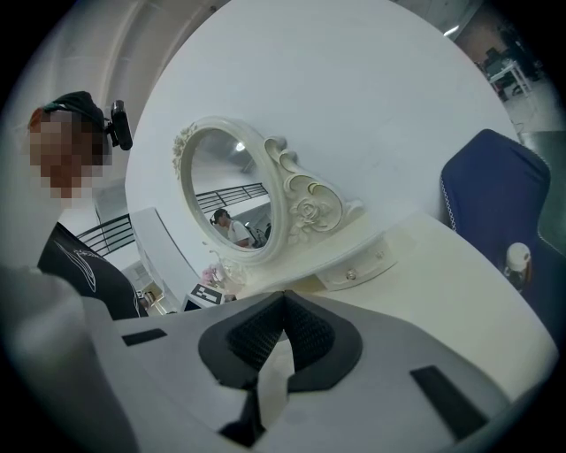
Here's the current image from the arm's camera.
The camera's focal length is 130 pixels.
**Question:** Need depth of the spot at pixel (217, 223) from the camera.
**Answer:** 25.2 in

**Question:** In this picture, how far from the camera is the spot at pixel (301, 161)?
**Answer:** 13.9 in

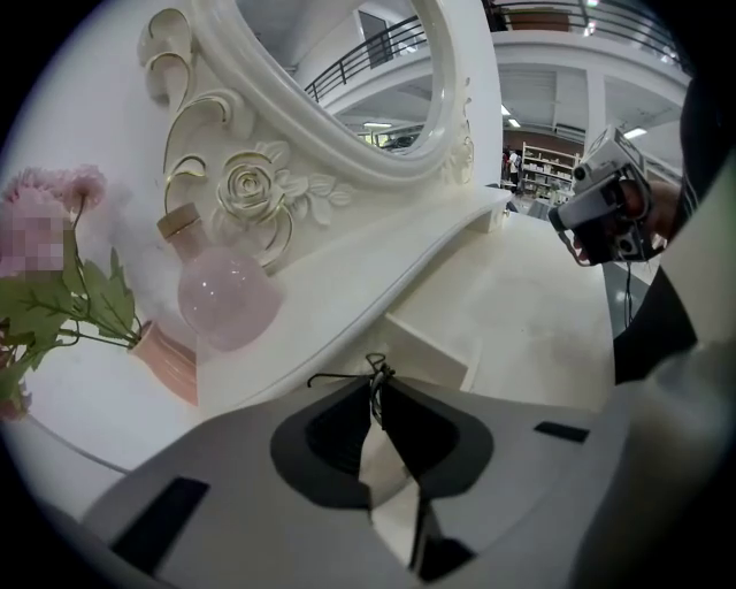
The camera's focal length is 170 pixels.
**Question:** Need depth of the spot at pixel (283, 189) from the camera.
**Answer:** 6.1 in

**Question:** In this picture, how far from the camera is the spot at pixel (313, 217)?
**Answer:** 7.7 in

